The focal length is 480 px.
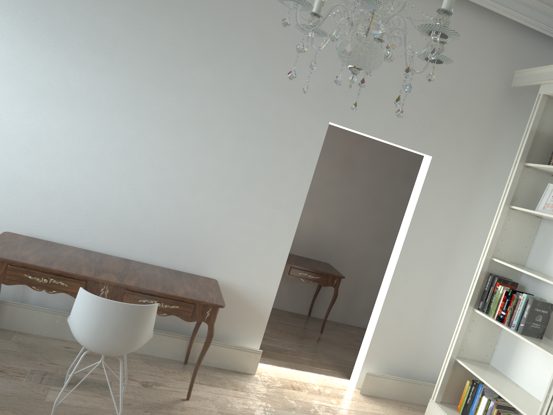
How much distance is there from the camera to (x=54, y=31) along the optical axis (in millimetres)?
3084

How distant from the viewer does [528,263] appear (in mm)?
3662

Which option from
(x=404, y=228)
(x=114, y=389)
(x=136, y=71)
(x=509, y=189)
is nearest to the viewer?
(x=114, y=389)

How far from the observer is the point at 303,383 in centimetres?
377

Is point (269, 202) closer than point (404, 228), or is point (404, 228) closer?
point (269, 202)

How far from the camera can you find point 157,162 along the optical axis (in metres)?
3.36

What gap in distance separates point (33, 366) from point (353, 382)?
2464 mm

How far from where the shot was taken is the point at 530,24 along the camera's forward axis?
3.70m

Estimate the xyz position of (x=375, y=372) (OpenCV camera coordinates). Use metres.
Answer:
(0.81, 1.35, 3.92)

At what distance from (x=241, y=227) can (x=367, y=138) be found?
7.92ft

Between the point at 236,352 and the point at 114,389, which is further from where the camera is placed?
the point at 236,352

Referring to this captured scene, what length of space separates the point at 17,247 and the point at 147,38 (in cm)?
157

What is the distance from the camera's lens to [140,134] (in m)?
3.30

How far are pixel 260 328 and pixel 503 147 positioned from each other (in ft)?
8.07

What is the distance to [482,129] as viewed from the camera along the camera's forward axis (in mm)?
3869

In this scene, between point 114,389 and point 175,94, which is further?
point 175,94

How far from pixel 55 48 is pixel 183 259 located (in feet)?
5.40

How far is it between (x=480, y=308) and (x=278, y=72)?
2.31m

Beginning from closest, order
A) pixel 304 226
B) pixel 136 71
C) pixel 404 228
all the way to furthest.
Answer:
pixel 136 71
pixel 404 228
pixel 304 226

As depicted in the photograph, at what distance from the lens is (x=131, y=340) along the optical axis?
250cm

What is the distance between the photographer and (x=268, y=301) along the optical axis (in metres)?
3.70

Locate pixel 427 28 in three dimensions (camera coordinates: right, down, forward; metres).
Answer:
(0.43, -0.51, 1.36)

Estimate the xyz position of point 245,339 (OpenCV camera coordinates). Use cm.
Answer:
(-24, 102, 371)
